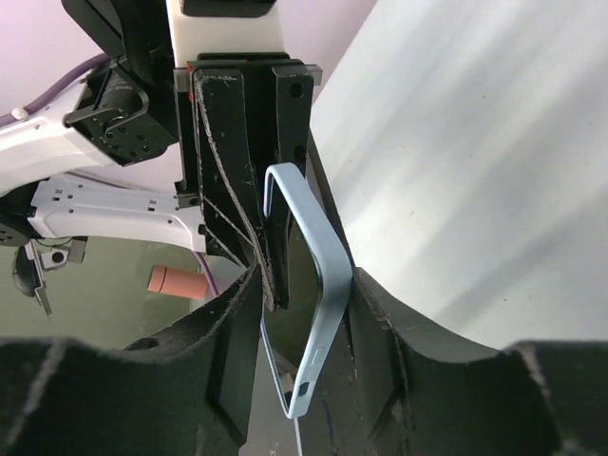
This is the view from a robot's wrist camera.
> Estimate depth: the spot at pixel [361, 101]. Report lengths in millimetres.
521 mm
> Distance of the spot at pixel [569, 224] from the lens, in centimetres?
24.2 cm
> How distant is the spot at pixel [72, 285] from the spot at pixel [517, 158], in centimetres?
145.8 cm
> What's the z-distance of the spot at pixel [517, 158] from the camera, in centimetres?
28.8 cm
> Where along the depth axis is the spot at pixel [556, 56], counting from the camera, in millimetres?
282 mm
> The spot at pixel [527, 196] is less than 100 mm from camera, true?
no
